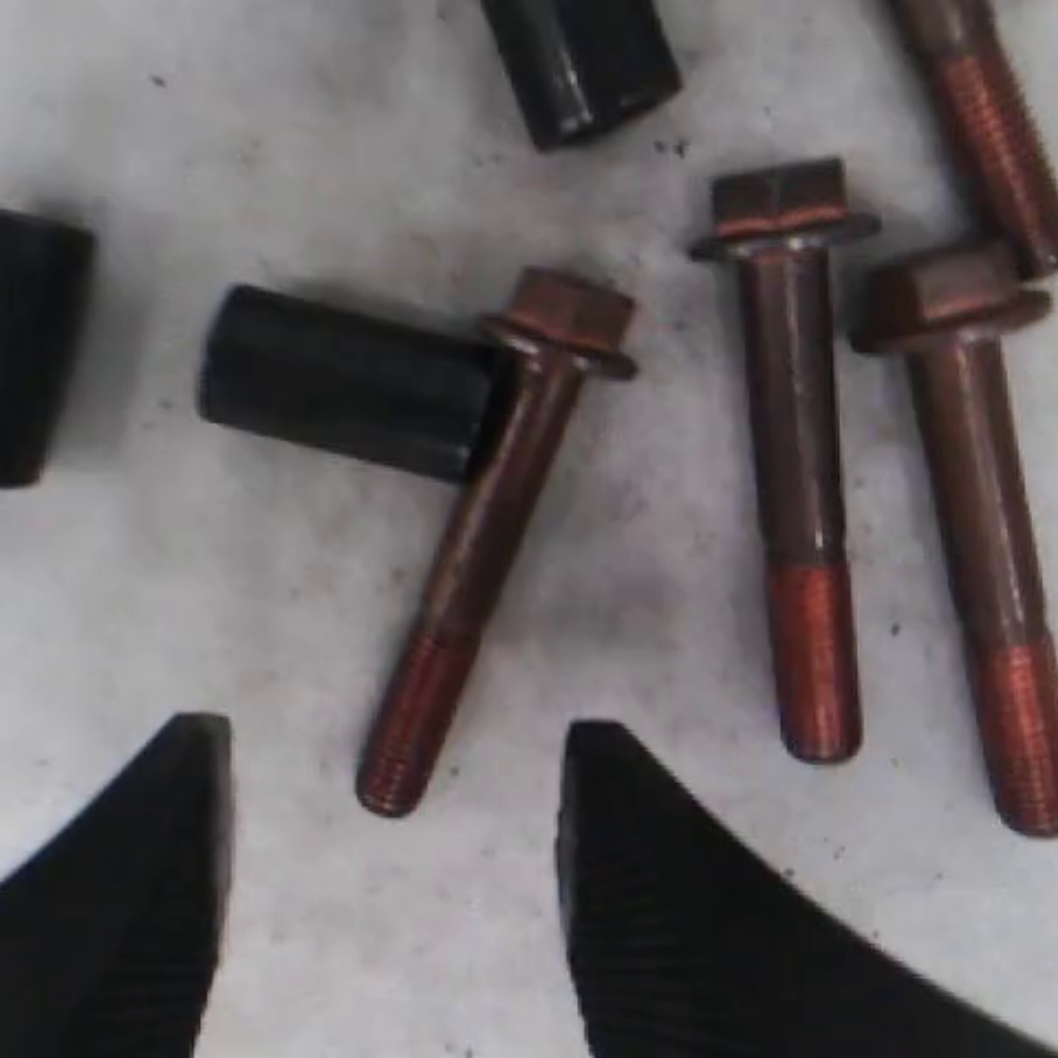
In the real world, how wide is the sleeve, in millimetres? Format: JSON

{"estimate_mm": 17}

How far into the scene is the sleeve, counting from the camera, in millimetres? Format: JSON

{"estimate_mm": 127}

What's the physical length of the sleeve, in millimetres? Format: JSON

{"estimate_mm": 36}

